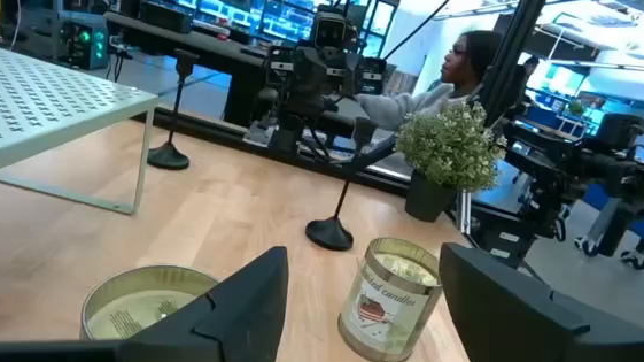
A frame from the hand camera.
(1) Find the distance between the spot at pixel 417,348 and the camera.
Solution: 35.6 cm.
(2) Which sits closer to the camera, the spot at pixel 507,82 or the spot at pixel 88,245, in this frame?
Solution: The spot at pixel 88,245.
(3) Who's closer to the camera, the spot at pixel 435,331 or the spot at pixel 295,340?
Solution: The spot at pixel 295,340.
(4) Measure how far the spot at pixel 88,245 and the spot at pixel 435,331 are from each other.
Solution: 35.9 cm.
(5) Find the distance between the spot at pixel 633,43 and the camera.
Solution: 391.4 cm.
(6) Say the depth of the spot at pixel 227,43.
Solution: 117.5 cm.
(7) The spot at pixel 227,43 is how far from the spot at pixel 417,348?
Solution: 108.3 cm.
